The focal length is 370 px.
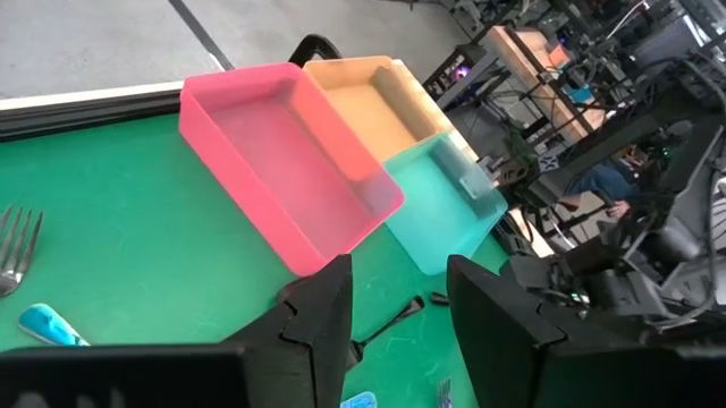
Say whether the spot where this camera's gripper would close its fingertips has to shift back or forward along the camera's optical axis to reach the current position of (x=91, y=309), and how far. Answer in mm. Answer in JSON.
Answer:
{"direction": "forward", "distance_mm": 183}

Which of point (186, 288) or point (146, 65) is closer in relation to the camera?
point (186, 288)

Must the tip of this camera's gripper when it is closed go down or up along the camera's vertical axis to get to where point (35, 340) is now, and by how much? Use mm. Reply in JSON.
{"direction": "down", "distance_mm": 78}

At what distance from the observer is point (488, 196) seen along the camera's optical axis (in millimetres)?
714

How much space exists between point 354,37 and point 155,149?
257.5cm

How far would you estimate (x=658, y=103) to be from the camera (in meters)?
0.525

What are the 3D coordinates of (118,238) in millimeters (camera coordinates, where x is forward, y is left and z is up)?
(331, 226, -28)

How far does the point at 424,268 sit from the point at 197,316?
0.319m

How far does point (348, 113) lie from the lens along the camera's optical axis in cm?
65.0

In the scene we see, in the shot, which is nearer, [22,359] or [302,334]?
[22,359]

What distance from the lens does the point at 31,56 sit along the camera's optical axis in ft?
4.005

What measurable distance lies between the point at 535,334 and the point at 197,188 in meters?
0.405

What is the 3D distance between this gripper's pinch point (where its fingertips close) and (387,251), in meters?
0.426

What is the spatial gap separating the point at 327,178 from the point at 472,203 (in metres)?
0.335

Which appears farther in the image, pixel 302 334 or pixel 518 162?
pixel 518 162

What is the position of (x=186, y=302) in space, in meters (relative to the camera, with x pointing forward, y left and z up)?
(0.338, 0.167, -0.087)

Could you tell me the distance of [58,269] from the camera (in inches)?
11.56

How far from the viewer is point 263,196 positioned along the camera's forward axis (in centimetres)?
38.1

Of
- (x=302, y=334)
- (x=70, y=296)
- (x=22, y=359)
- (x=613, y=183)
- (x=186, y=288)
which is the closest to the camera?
(x=22, y=359)

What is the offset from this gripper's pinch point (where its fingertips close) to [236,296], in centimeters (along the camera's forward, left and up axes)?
(25.9, 14.1, -7.0)

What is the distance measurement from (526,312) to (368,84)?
72.8 cm

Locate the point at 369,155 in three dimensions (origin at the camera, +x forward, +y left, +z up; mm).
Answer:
(515, -4, 72)

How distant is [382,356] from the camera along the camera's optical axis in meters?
0.437

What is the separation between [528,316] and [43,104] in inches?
17.23

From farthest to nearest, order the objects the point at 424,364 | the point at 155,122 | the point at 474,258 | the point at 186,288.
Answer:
the point at 474,258
the point at 424,364
the point at 155,122
the point at 186,288

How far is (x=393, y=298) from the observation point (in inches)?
19.34

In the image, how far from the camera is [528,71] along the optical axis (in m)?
1.810
